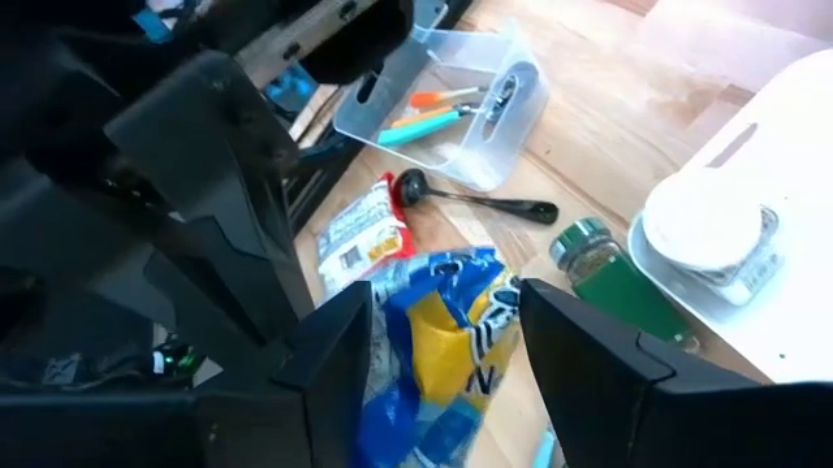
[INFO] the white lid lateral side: right
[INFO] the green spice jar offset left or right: 113 millimeters to the right
